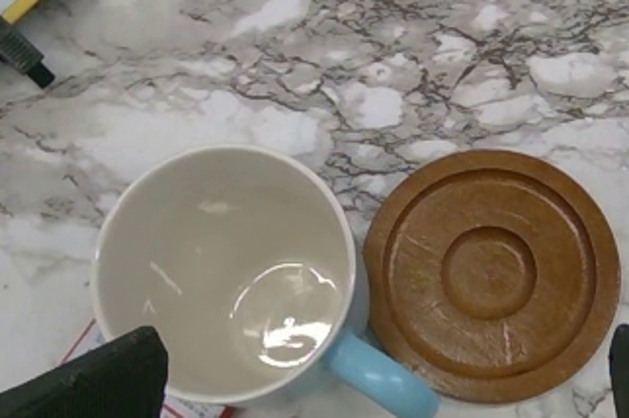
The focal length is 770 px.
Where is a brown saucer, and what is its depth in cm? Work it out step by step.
Position in the image: (493, 272)
Edge pixels: (483, 152), (505, 403)
Size in pixels = √((505 − 483)² + (403 − 152)²) = 252 px
Physical size ≈ 10.8 cm
Depth = focal length × physical size / size in pixels = 770 × 10.8 / 252 = 33.0 cm
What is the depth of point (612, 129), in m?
0.347
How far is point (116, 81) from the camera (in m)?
0.365
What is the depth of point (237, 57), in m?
0.365
